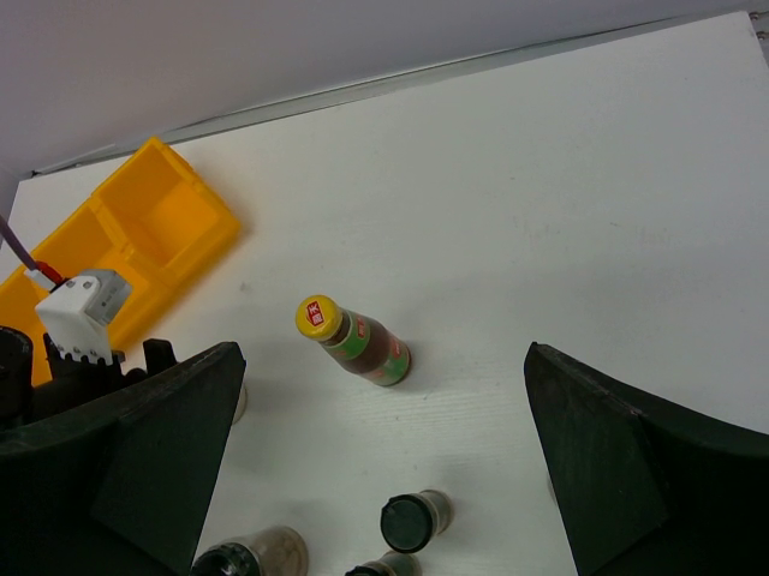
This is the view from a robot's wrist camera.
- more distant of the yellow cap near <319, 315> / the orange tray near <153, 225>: the orange tray
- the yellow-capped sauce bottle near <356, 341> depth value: 38 centimetres
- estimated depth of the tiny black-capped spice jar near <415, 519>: 35 centimetres
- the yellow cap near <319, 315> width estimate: 3 centimetres
